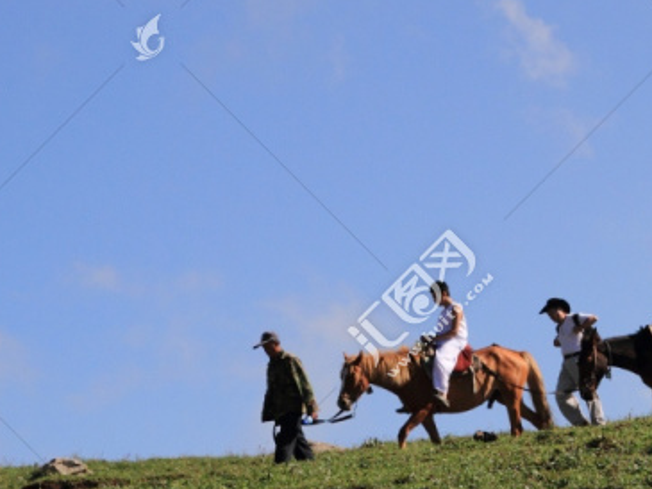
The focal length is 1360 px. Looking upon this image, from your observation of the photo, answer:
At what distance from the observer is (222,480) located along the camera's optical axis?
1022 inches

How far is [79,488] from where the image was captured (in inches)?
1148

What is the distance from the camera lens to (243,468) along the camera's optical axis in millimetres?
28024

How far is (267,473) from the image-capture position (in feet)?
85.5

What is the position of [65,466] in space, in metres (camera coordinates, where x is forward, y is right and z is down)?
(31.94, -6.03, 5.17)

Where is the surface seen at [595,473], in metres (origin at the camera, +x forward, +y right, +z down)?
(22.04, 4.43, 3.77)

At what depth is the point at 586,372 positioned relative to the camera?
97.6 ft

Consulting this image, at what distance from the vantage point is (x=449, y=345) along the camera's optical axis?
95.0 ft

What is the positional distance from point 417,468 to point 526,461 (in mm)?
2048

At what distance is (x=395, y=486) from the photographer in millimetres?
23128

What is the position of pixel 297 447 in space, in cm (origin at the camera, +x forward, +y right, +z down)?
(2847, -59, 424)

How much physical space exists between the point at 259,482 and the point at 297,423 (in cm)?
317

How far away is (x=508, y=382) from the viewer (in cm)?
3026

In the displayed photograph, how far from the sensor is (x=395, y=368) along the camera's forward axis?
29392mm
